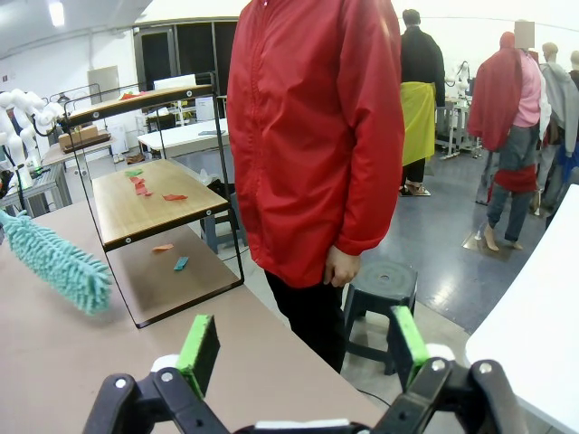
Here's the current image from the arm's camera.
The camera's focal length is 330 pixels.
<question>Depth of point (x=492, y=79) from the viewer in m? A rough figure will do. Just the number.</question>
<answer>1.6</answer>
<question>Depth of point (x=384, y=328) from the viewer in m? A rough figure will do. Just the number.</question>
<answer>1.5</answer>
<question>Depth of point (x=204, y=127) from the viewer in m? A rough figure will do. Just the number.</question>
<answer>2.2</answer>
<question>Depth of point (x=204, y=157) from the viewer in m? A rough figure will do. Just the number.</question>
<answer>2.9</answer>
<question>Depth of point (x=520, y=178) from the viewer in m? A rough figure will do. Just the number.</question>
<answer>1.7</answer>
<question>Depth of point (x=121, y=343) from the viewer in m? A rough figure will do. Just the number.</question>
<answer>0.4</answer>
